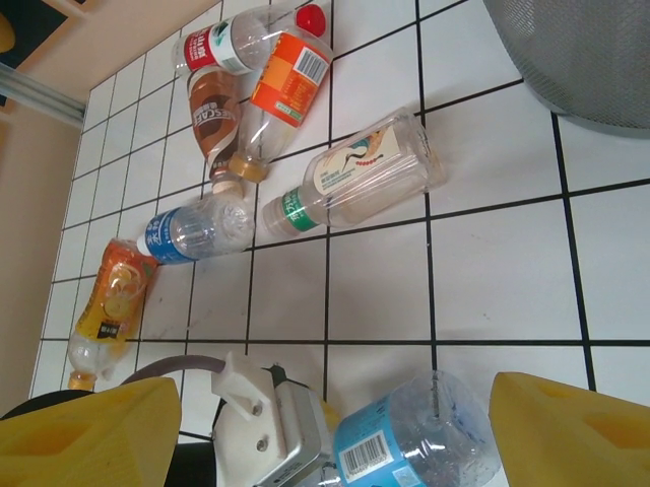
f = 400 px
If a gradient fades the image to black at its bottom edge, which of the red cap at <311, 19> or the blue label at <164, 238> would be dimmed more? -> the blue label
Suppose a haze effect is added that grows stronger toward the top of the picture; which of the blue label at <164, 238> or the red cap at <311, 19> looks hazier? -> the red cap
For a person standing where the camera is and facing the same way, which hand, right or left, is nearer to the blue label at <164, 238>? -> left
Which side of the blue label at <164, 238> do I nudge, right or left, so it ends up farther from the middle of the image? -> right
